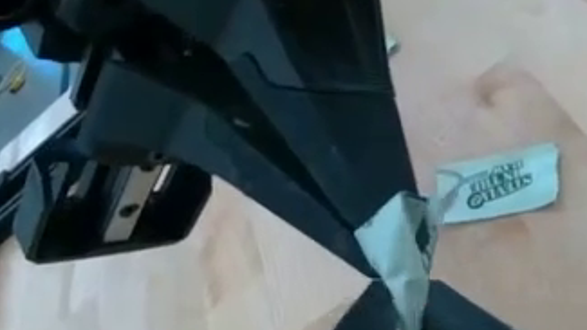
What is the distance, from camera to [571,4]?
0.310 meters

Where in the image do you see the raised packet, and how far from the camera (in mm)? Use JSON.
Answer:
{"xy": [400, 244], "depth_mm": 103}

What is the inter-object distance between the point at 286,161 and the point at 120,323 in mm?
325

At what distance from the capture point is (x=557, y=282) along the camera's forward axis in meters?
0.234

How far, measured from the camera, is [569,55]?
0.960 ft

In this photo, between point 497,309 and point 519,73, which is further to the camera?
point 519,73

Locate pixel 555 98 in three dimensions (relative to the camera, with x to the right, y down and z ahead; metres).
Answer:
(0.131, -0.034, 0.284)

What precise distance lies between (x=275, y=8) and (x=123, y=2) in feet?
0.142

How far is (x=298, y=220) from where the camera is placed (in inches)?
4.73

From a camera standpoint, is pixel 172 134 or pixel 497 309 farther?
pixel 497 309

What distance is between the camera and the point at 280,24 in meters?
0.118

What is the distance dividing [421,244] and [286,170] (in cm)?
3.2

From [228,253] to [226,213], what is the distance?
33 millimetres

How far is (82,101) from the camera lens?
153 millimetres

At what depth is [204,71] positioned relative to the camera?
0.474 ft

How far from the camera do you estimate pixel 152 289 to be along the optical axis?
406 millimetres

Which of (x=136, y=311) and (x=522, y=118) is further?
(x=136, y=311)

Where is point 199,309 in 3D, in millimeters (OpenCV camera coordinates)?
(-57, 90, 365)
